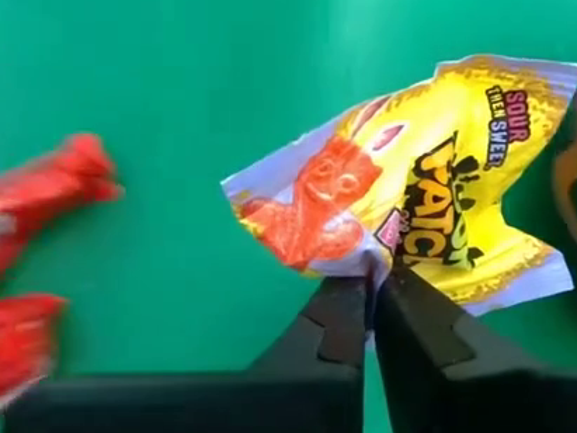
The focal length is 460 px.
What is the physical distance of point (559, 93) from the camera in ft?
0.33

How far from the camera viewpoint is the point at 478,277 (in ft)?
0.36

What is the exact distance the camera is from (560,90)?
101mm

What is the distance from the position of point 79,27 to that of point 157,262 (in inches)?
4.30

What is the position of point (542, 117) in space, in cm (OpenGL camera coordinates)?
(5.9, 2.3, -10.2)

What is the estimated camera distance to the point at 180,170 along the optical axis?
0.18m

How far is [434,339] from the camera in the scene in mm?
66

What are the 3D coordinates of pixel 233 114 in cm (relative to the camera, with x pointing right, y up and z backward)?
(-2.3, 4.3, -19.5)

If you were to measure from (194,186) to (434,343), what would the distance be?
0.14 meters

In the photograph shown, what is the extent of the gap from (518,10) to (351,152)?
0.654 ft

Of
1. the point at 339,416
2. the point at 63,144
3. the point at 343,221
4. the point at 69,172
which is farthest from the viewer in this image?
the point at 63,144

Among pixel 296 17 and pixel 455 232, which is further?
pixel 296 17

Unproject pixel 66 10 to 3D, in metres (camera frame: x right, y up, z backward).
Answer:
(-0.096, 0.089, -0.201)

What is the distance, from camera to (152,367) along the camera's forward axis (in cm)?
16.2

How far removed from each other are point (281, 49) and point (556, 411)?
197 mm

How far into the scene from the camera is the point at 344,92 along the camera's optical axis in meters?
0.20

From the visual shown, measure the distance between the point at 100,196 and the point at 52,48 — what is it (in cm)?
7.2

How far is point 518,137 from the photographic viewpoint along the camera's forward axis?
10.3 cm

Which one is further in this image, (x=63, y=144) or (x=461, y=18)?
(x=461, y=18)

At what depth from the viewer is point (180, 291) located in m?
0.17

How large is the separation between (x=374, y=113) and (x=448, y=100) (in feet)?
0.06

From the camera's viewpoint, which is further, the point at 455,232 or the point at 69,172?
the point at 69,172

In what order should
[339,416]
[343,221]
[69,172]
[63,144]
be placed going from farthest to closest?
[63,144] > [69,172] > [343,221] > [339,416]
